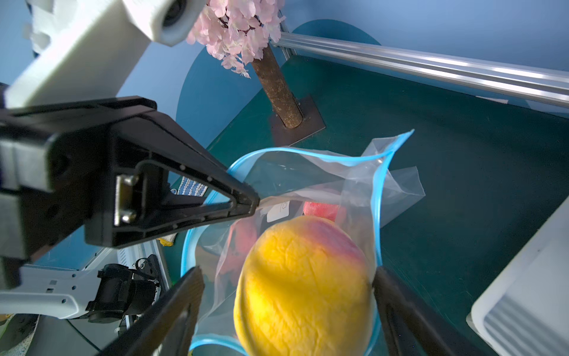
Prompt: distance from camera to the peach located at [305, 277]?
[A] 5.4 centimeters
[B] 3.3 centimeters
[C] 8.9 centimeters
Response: C

Prompt: distance from camera to the spot at pixel [513, 324]?
[A] 51.1 centimeters
[B] 24.4 centimeters
Response: B

Prompt: distance from camera to the spot at pixel [118, 139]?
[A] 3.1 centimeters
[B] 9.1 centimeters
[C] 4.4 centimeters
[D] 6.3 centimeters
Response: B

